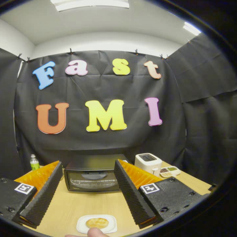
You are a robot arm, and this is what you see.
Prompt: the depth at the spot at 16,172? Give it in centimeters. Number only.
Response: 50

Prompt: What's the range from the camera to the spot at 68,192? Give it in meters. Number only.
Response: 0.39

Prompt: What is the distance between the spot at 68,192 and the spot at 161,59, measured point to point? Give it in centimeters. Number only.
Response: 190

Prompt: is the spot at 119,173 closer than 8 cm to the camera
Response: nope

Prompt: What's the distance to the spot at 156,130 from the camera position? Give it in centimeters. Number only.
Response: 100

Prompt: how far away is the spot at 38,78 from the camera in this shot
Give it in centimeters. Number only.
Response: 82

